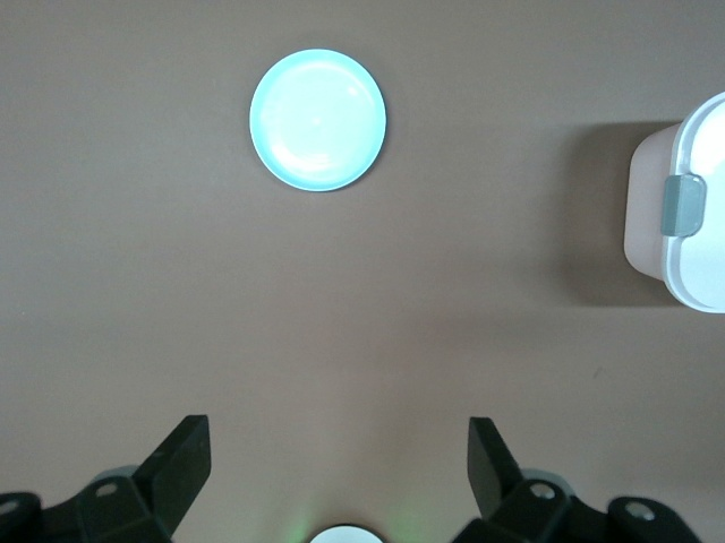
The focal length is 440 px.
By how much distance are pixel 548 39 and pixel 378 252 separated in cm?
36.6

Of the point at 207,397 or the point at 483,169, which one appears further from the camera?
the point at 207,397

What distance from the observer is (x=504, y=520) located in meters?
0.092

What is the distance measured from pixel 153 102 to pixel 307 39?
0.233 meters

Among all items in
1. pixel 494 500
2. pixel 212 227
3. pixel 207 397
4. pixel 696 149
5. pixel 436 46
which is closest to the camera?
pixel 494 500

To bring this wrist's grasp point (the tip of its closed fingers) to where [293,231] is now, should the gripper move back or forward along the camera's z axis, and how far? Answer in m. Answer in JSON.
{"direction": "forward", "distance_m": 0.471}

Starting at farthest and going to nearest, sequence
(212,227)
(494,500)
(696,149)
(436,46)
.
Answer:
(212,227), (436,46), (696,149), (494,500)

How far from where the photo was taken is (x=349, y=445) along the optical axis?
0.691 metres

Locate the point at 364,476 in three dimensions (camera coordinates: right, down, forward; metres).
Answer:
(-0.003, 0.321, 0.699)

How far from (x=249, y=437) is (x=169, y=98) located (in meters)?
0.519

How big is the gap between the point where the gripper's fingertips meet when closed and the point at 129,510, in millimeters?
81

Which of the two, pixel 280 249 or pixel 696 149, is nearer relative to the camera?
pixel 696 149

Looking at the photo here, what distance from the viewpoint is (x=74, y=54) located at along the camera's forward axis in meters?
0.605

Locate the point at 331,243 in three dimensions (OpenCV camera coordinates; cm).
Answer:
(-5.0, -4.7, 63.7)

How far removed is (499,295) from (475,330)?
0.063 m

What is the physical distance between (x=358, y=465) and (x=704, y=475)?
1.765ft

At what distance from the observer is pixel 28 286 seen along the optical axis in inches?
26.15

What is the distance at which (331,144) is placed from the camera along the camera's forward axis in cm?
60.7

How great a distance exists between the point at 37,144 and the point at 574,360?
848mm

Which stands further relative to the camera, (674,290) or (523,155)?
(523,155)

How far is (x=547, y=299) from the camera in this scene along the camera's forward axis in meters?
0.640

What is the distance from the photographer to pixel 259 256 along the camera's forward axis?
2.112 ft

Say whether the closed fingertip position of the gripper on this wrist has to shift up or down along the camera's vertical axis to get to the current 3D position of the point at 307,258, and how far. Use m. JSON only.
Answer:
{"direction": "up", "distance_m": 0.088}

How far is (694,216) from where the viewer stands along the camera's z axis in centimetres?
46.3

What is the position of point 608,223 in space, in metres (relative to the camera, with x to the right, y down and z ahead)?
(0.344, -0.075, 0.618)

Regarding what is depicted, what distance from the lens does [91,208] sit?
0.640m

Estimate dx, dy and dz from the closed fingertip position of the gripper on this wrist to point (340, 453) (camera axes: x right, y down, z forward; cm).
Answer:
(-3.0, 21.8, 52.9)
